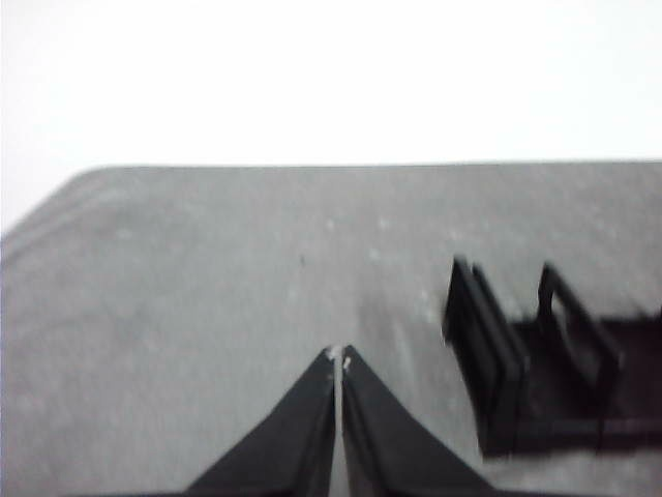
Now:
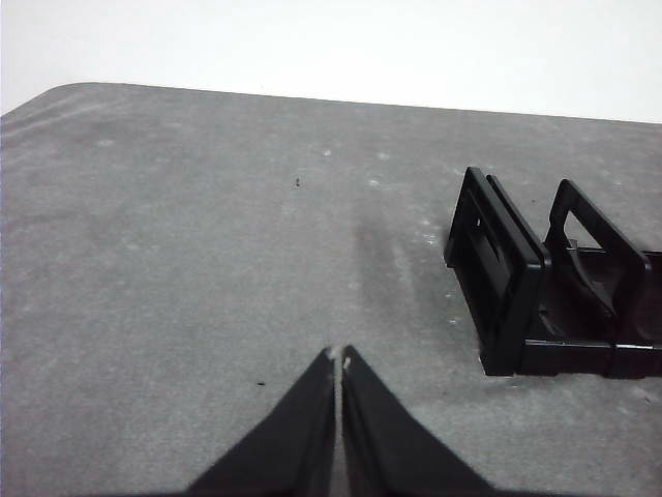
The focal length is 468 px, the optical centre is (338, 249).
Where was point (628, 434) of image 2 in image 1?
out of view
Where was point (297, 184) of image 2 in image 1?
[302, 263]
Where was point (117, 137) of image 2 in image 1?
[135, 226]
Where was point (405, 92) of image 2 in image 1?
[403, 152]
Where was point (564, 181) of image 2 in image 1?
[546, 265]
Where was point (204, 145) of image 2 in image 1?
[215, 228]
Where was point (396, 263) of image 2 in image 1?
[397, 343]
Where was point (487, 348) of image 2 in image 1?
[483, 431]
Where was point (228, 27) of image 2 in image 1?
[232, 109]
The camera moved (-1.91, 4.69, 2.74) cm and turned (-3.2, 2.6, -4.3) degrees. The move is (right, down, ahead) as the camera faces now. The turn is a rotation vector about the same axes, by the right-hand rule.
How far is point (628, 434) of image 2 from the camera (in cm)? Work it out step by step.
In image 1: out of view, so can't triangulate
Depth ~ 24.6 cm
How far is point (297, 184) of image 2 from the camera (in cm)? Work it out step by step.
In image 1: (302, 263)
Lens distortion: small
With the camera's turn undone = (302, 263) rotated by (3.2, -2.6, 4.3) degrees = (281, 233)
Disparity in y = 233 - 184 = 49 px
Pixels from centre = 233 - 249 = -16 px
Depth = (focal length * move down - pixels from centre * move ahead) / disparity = (468 * 4.69 - (-16) * 2.74) / 49 = (2194.92 - (-43.84)) / 49 = 2238.76 / 49 = 45.7 cm
